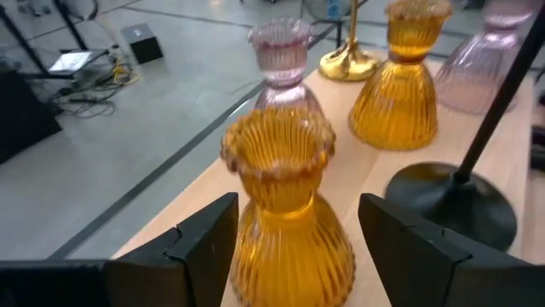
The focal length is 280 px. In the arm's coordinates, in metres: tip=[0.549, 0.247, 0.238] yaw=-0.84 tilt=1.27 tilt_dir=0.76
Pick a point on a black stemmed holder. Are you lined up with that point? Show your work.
Black stemmed holder: pixel (450, 200)
Where the gripper would land if lowered vertically: (300, 204)
Gap right in the picture ~ 0.083 m
Gap up in the picture ~ 0.029 m
Picture right, in the arm's axes = (cos(yaw), sin(yaw)) = (cos(-0.84), sin(-0.84)) = (0.667, -0.745)
Picture up, in the arm's axes = (-sin(yaw), cos(yaw)) = (0.745, 0.667)
Move = gap right * picture right + gap up * picture up = 0.083 * (0.667, -0.745) + 0.029 * (0.745, 0.667) = (0.077, -0.042) m
New position = tip + move = (0.549, 0.247) + (0.077, -0.042) = (0.626, 0.205) m
Distance to move = sqrt(0.077**2 + (-0.042)**2) = 0.088 m
Lined up (within 0.02 m)? 0.088 >= 0.02, so no
